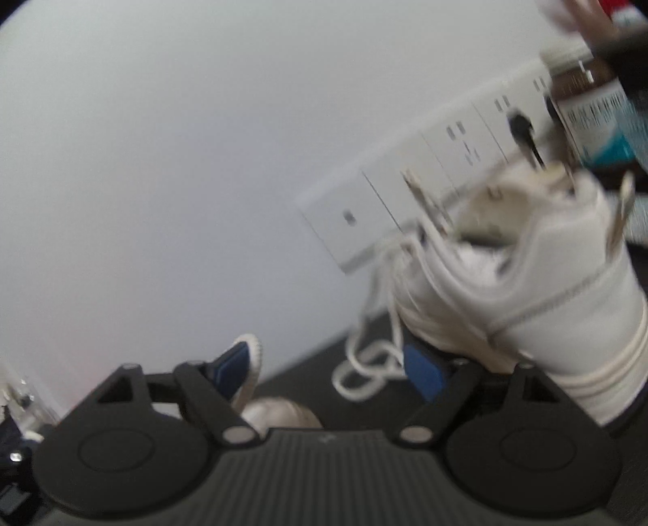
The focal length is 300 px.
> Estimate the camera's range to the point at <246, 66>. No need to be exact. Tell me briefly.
About 34 centimeters from the camera.
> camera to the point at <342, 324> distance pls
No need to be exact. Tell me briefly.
Somewhere near 43 centimeters.
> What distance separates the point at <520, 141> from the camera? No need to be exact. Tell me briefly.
About 33 centimeters.
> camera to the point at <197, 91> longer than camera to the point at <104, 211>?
no
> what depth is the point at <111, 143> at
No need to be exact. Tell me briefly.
About 37 centimeters.
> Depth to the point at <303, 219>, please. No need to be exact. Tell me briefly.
It's roughly 40 centimeters from the lens.
